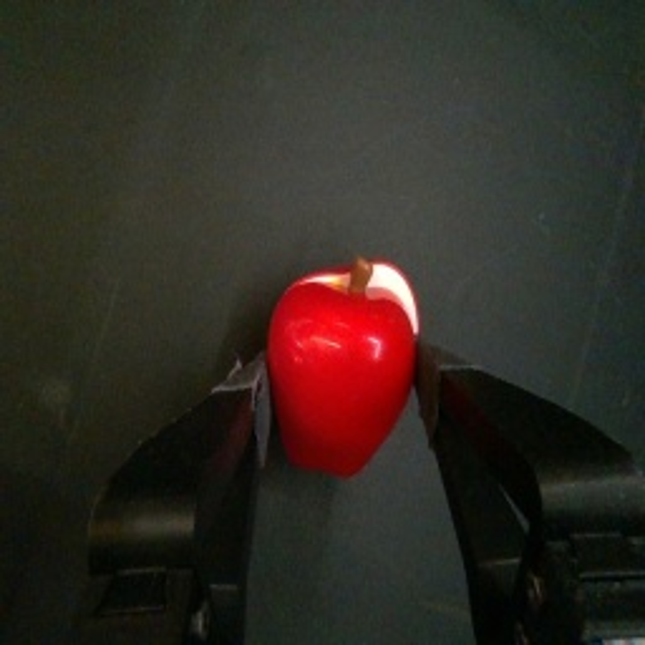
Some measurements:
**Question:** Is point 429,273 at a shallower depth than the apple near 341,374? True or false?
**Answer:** false

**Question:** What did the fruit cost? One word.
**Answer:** Unknown

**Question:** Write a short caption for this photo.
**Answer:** A shiny red apple with a cut-out section sits between two black gripper fingers over a dark surface.

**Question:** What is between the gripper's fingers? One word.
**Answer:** Apple

